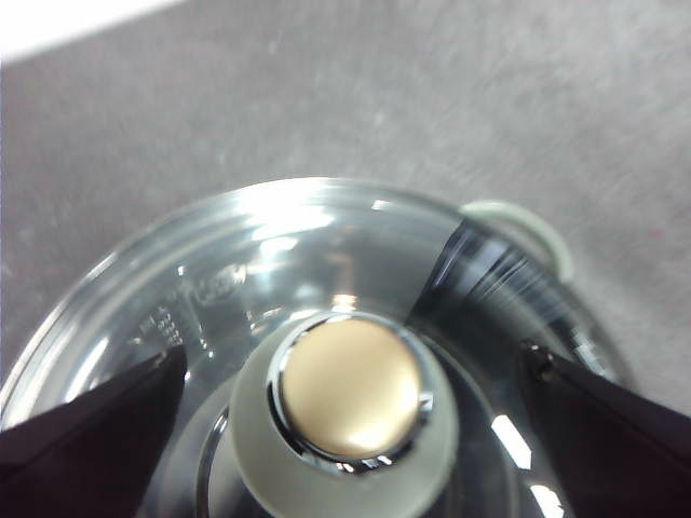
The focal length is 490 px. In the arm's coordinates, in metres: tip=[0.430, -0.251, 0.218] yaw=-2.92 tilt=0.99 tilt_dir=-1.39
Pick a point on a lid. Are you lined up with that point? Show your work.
Lid: pixel (411, 307)
Where the gripper would land if it went straight down: (350, 376)
Offset right in the picture ≈ 0.037 m
Offset up in the picture ≈ 0.077 m
Picture right, in the arm's axes = (cos(yaw), sin(yaw)) = (cos(-2.92), sin(-2.92)) = (-0.976, -0.220)
Picture up, in the arm's axes = (-sin(yaw), cos(yaw)) = (0.220, -0.976)
Move = offset right · picture right + offset up · picture up = 0.037 · (-0.976, -0.220) + 0.077 · (0.220, -0.976) = (-0.019, -0.083) m
Target = tip + move = (0.430, -0.251) + (-0.019, -0.083) = (0.411, -0.334) m
Length of the move = √((-0.019)² + (-0.083)²) = 0.085 m
Lined up (within 0.02 m)? 0.085 ≥ 0.02, so no
